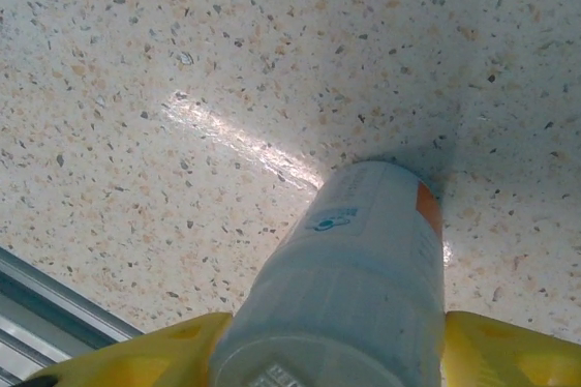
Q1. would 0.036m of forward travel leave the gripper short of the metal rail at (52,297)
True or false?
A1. True.

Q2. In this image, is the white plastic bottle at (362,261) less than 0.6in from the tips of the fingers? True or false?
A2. False.

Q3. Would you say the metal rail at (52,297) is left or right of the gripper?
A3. Left.

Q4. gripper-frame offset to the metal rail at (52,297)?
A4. 0.140m left, then 0.066m down, then 0.083m forward.

